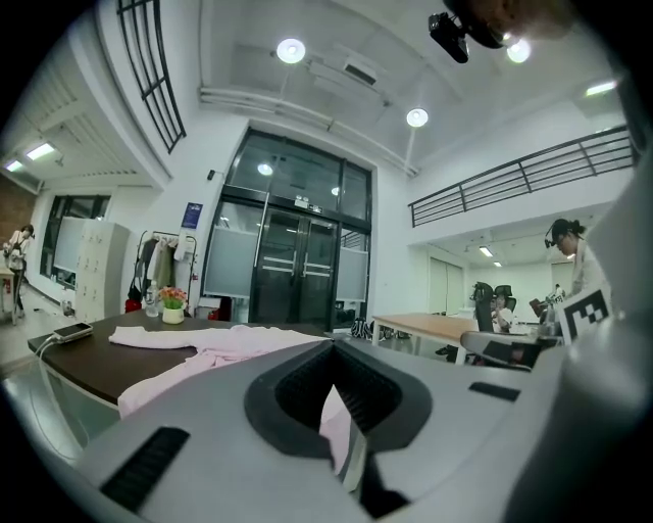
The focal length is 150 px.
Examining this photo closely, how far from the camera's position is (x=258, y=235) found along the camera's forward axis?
8.961 feet

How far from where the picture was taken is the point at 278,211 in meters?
2.950

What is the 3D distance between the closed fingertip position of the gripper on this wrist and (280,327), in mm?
956

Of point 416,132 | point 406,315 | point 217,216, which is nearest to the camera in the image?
point 406,315

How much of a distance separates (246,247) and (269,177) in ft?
5.356

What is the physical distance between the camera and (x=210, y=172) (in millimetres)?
2119

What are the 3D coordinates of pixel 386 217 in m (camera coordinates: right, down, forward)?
(1.474, -1.194, 3.767)

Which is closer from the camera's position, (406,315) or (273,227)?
(406,315)

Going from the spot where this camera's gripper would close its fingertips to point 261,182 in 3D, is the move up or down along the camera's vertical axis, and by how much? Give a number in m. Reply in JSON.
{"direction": "up", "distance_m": 1.774}

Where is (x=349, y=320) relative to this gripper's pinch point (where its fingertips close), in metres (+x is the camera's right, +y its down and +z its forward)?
(0.475, 1.300, 3.410)

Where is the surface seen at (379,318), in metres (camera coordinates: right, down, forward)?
(0.533, 0.588, 1.557)

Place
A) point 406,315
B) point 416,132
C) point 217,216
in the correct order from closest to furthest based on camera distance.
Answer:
point 406,315, point 217,216, point 416,132

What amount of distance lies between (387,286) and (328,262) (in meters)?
1.561

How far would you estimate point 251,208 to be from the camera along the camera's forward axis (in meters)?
2.783

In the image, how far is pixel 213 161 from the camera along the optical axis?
7.182 ft

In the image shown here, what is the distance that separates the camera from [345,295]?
3468 millimetres

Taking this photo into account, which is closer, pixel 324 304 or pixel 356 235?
pixel 324 304

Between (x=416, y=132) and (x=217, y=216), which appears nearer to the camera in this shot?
(x=217, y=216)

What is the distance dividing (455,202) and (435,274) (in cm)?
258.5

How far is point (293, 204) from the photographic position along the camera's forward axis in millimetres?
3010

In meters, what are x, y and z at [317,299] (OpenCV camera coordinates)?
(-0.233, 0.760, 3.149)

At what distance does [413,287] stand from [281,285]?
3.489 m

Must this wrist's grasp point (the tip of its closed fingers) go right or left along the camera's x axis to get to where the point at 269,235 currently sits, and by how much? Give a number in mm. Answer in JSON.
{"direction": "left", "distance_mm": 1154}

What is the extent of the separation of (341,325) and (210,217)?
3.449 m

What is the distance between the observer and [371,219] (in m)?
3.887

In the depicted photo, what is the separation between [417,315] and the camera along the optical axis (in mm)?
1775

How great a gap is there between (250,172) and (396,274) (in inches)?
164.09
